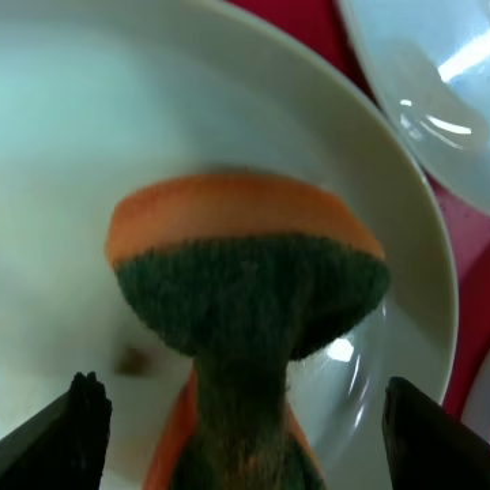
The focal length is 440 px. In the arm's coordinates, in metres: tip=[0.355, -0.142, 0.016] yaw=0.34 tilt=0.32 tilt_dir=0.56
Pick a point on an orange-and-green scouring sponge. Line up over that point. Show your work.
Orange-and-green scouring sponge: pixel (247, 257)
Spot straight below the gripper: (241, 402)
Error right in the picture ~ -0.002 m
Error up in the picture ~ 0.038 m
Picture right, in the arm's axes = (cos(yaw), sin(yaw)) = (cos(0.34), sin(0.34)) = (0.943, 0.333)
Picture up, in the arm's axes = (-sin(yaw), cos(yaw)) = (-0.333, 0.943)
Move = error right * picture right + error up * picture up = -0.002 * (0.943, 0.333) + 0.038 * (-0.333, 0.943) = (-0.015, 0.035) m
Target = tip + move = (0.355, -0.142) + (-0.015, 0.035) = (0.340, -0.107) m
Distance to move = sqrt((-0.015)**2 + 0.035**2) = 0.038 m
Lined up before moving (within 0.02 m)? 0.038 >= 0.02, so no
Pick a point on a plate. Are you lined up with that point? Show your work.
Plate: pixel (4, 109)
Spot straight below the gripper: (241, 402)
Error right in the picture ~ -0.039 m
Error up in the picture ~ 0.060 m
Picture right, in the arm's axes = (cos(yaw), sin(yaw)) = (cos(0.34), sin(0.34)) = (0.943, 0.333)
Picture up, in the arm's axes = (-sin(yaw), cos(yaw)) = (-0.333, 0.943)
Move = error right * picture right + error up * picture up = -0.039 * (0.943, 0.333) + 0.060 * (-0.333, 0.943) = (-0.057, 0.044) m
Target = tip + move = (0.355, -0.142) + (-0.057, 0.044) = (0.298, -0.098) m
Distance to move = sqrt((-0.057)**2 + 0.044**2) = 0.072 m
Lined up (within 0.02 m)? 0.072 >= 0.02, so no
